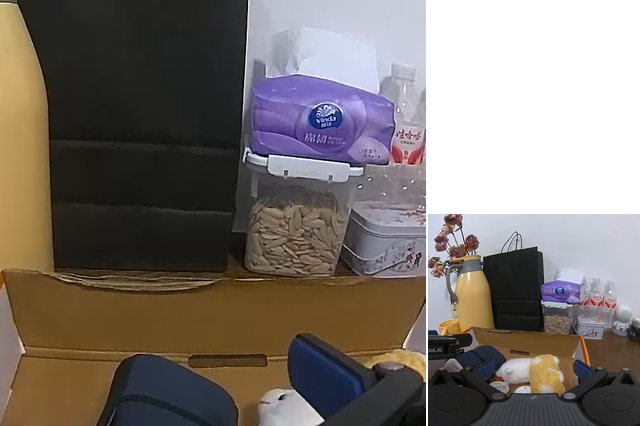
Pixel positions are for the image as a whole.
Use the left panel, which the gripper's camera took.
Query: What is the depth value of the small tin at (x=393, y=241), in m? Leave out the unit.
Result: 0.486
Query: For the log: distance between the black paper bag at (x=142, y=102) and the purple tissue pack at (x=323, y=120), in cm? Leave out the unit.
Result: 16.8
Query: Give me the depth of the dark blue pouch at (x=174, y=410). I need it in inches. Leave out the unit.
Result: 8.0
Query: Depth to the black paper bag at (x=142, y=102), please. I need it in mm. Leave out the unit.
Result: 429
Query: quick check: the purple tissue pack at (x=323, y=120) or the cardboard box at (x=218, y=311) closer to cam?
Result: cardboard box
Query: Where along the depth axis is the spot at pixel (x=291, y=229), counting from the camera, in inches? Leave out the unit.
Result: 18.3
